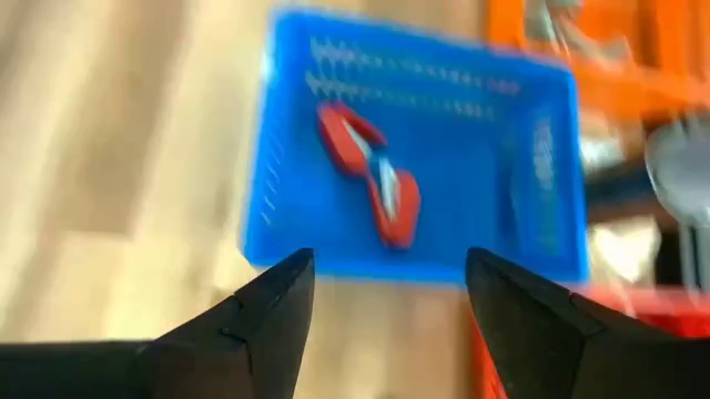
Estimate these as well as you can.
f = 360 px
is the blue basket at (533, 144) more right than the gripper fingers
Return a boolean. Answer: True
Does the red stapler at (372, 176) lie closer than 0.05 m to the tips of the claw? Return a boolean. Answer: False
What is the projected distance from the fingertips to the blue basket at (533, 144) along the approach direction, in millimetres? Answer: Measured along the approach axis, the fingertips are short of the blue basket at (533, 144) by 100 mm.
